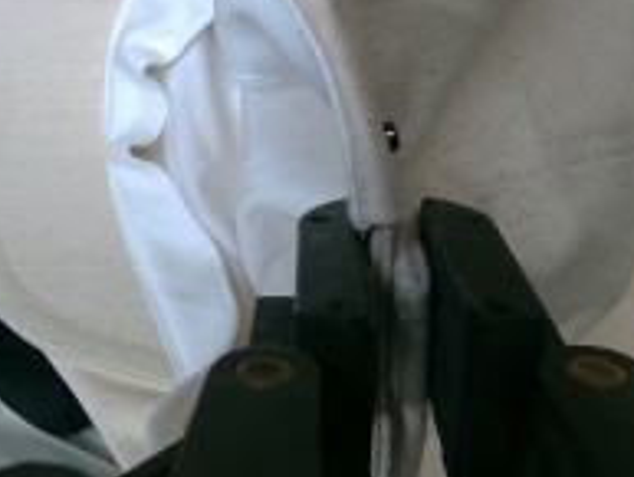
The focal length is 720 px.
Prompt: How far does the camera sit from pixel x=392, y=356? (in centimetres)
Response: 9.3

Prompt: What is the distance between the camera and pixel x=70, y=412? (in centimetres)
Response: 38.6

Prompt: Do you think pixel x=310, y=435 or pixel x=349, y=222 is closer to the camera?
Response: pixel x=310, y=435

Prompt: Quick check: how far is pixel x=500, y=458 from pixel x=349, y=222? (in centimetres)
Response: 3.8

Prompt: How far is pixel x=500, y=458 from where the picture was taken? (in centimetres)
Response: 7.9

